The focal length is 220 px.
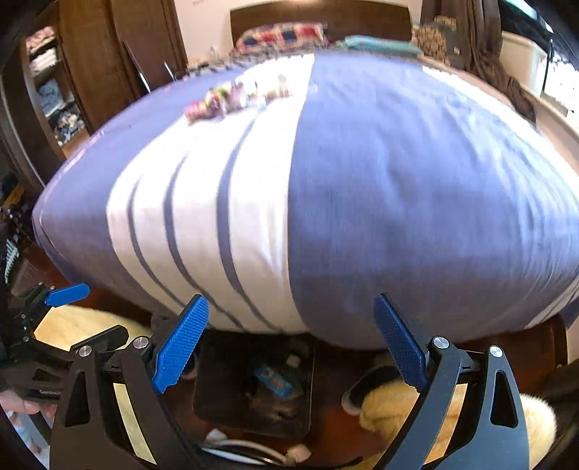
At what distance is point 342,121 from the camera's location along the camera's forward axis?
0.18 metres

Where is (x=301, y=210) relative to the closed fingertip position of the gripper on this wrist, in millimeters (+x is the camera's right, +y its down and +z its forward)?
(7, -54, 14)

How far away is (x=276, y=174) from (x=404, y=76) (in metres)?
0.53

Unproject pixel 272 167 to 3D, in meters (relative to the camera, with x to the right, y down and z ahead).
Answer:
(-0.012, -0.050, 0.154)

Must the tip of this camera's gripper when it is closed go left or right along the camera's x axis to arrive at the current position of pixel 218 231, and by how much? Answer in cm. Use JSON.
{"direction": "left", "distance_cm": 5.2}

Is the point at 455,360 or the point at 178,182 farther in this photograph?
the point at 178,182

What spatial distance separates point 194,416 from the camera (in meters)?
0.41

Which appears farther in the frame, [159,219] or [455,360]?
[159,219]

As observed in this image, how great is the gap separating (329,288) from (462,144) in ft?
0.61

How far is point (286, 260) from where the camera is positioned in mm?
150

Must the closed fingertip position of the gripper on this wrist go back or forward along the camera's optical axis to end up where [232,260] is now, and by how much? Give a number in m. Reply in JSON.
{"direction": "forward", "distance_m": 0.031}

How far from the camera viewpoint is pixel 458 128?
171mm

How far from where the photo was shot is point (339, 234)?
0.14 m

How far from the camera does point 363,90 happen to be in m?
0.27

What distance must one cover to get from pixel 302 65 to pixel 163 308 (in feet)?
2.17

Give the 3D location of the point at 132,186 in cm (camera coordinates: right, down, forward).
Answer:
(-15.7, -5.2, 18.0)

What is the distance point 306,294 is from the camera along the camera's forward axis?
16.1 cm

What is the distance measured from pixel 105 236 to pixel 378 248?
0.27 meters

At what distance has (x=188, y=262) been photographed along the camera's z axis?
0.569 feet

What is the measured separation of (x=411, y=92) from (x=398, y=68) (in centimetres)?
38.6

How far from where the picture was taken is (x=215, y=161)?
169 millimetres

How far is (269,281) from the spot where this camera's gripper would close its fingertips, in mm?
36

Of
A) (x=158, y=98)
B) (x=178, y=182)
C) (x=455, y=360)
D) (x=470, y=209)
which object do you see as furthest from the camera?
(x=158, y=98)

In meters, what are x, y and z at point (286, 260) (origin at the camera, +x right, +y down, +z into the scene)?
(-0.002, 0.015, 0.150)

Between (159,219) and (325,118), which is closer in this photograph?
(159,219)

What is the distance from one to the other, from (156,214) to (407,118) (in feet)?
0.84

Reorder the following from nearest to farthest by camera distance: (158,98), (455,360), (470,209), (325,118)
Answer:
(455,360), (470,209), (325,118), (158,98)
